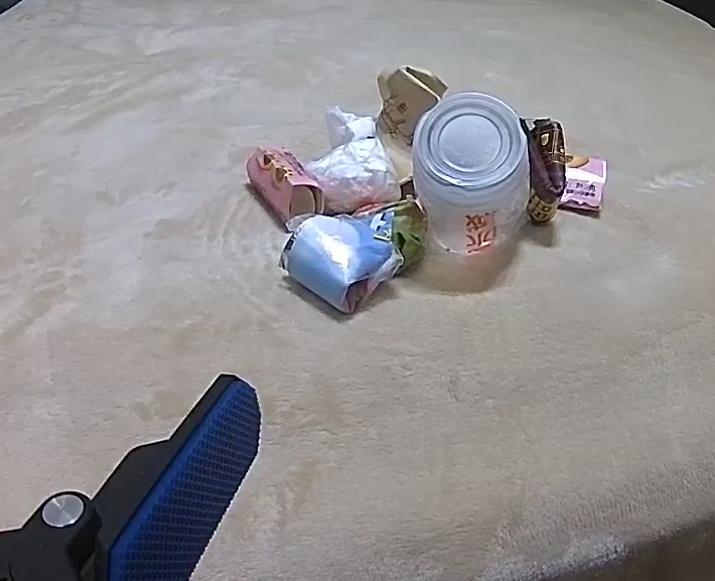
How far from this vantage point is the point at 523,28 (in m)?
0.848

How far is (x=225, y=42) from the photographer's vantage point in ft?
2.364

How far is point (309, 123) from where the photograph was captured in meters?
0.514

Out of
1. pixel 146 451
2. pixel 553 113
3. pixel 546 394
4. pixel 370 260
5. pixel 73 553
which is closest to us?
pixel 73 553

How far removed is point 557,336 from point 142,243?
0.795 ft

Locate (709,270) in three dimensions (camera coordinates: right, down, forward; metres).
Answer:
(0.217, -0.009, 0.343)

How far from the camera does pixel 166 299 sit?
317 millimetres

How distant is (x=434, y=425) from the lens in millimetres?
275

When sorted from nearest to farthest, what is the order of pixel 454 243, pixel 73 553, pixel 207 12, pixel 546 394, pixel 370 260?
pixel 73 553 → pixel 546 394 → pixel 370 260 → pixel 454 243 → pixel 207 12

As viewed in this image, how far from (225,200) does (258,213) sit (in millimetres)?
28

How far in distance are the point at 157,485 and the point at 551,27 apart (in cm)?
96.3

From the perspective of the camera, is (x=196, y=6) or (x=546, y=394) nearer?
(x=546, y=394)

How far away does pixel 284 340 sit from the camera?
0.304 metres

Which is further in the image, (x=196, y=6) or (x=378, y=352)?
(x=196, y=6)

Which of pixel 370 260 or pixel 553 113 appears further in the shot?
pixel 553 113

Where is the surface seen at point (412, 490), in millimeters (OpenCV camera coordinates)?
(20, 85, 255)

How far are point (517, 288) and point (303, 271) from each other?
0.380 ft

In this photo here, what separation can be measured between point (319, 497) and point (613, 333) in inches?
6.83

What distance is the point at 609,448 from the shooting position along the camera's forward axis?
0.266 m

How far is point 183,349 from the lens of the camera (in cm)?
29.3

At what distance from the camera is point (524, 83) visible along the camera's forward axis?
0.619m

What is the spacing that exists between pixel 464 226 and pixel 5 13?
103.2 cm

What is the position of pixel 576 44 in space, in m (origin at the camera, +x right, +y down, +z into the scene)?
(0.303, -0.349, 0.792)
